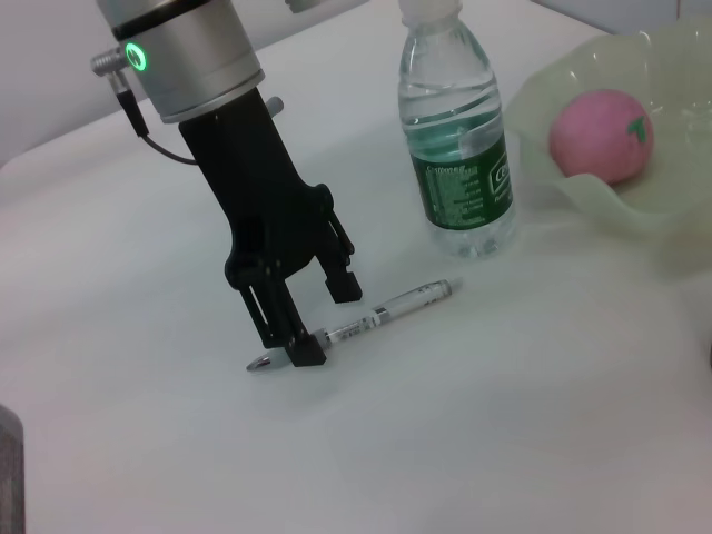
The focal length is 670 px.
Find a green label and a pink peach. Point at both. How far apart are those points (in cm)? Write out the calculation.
Green label: pixel (465, 191), depth ~ 41.6 cm
Pink peach: pixel (601, 137), depth ~ 43.9 cm
Gap in the image plane ~ 9.8 cm
Depth gap = 43.9 - 41.6 = 2.3 cm
Total distance = sqrt(gap in the image plane**2 + depth gap**2) = sqrt(9.8**2 + 2.3**2) = 10.1 cm
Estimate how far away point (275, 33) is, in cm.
83.9
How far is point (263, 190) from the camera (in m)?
0.353
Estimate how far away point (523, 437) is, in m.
0.349
